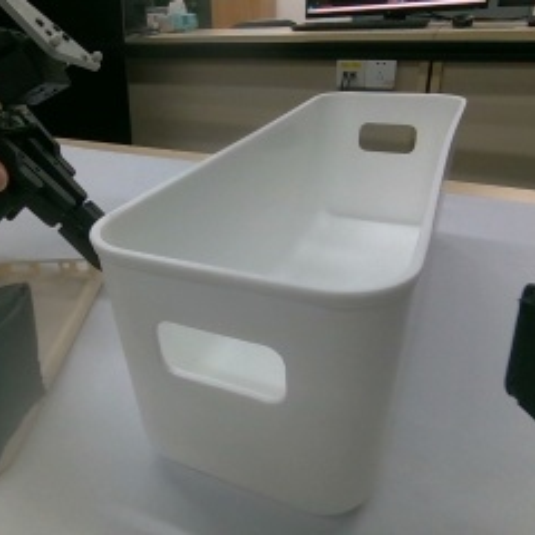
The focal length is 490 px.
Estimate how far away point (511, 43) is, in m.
0.975
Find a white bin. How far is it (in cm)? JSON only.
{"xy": [261, 257], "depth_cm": 29.2}
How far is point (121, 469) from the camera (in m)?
0.187
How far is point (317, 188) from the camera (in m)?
0.370
